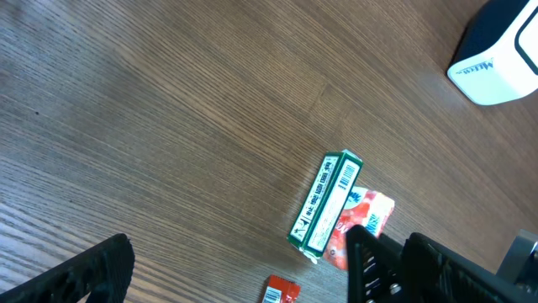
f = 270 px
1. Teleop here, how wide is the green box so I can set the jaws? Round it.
4cm
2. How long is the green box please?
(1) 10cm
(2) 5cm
(1)
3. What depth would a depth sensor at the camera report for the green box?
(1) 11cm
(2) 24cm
(2)
